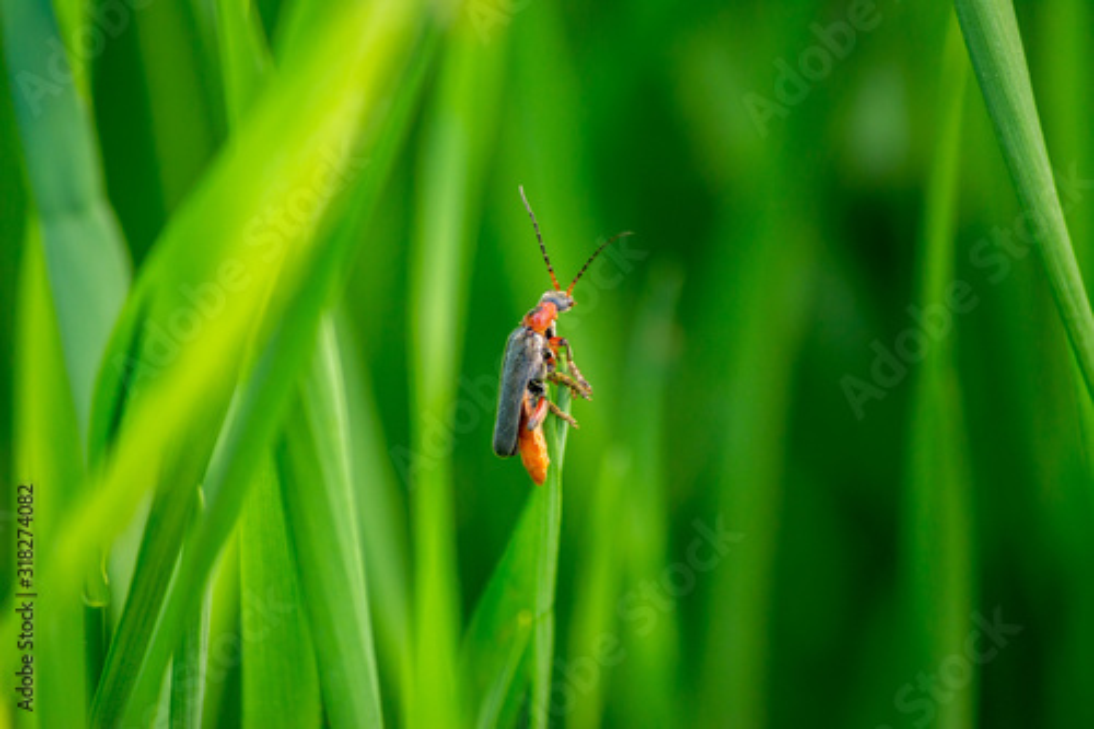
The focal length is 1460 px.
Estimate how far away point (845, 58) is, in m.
0.106
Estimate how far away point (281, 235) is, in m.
0.064
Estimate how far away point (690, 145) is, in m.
0.110
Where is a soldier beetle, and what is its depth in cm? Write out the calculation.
Location: (537, 371)
Edges: (524, 189), (532, 480)
Span in pixels = √((532 - 524)² + (480 - 189)²) = 291 px
Real span ≈ 2.0 cm
Depth = focal length · real span / span in pixels = 1460 · 2.0 / 291 = 10.0 cm
